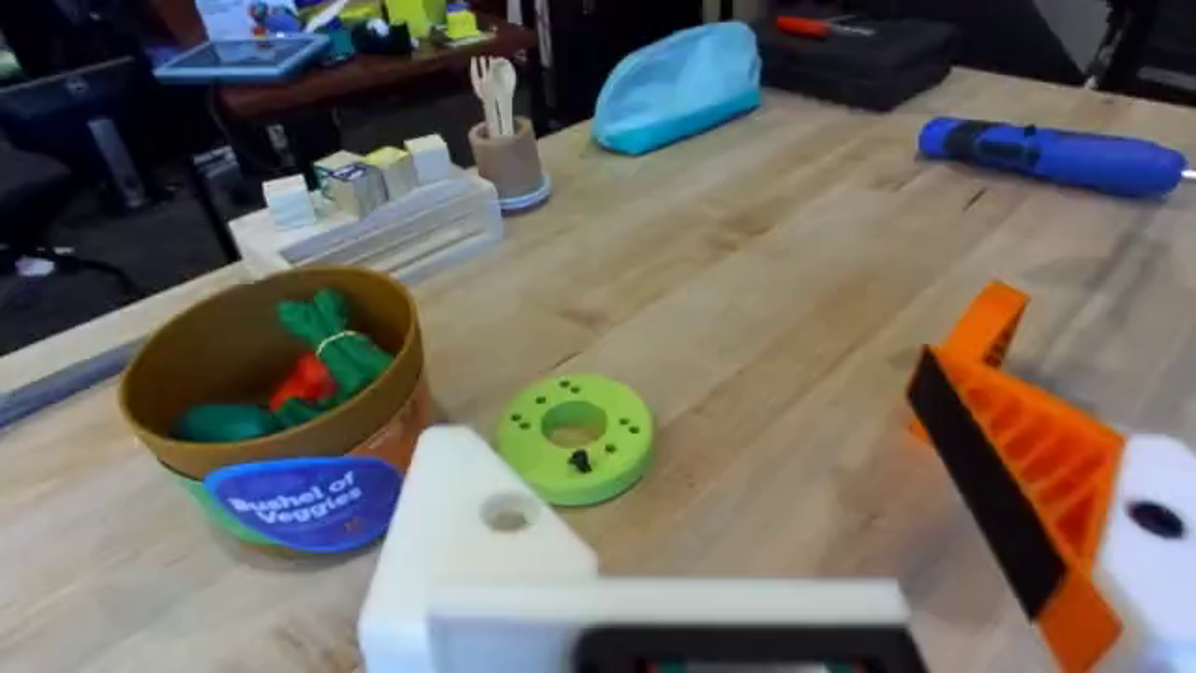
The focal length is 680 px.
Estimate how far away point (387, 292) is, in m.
0.373
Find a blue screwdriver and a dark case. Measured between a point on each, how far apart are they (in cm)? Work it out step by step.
Blue screwdriver: at (1127, 167), depth ~ 56.3 cm
Dark case: at (873, 71), depth ~ 74.3 cm
Gap across the image ~ 20.3 cm
Depth gap = 74.3 - 56.3 = 18.0 cm
Distance = sqrt(gap across the image**2 + depth gap**2) = sqrt(20.3**2 + 18.0**2) = 27.1 cm
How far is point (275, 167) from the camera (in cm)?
262.9
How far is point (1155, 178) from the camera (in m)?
0.557
